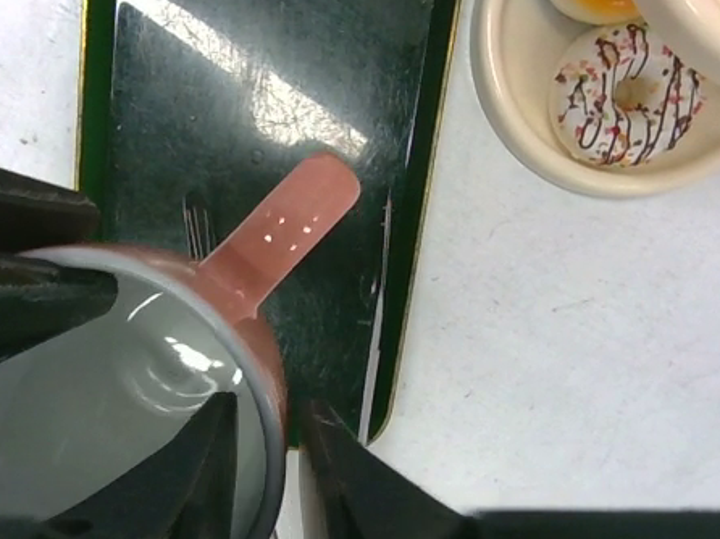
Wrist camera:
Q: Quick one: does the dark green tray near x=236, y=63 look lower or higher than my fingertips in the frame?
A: higher
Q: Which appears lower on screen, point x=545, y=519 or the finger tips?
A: point x=545, y=519
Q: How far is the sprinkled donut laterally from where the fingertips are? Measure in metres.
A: right by 0.17
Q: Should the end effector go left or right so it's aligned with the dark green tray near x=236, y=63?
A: left
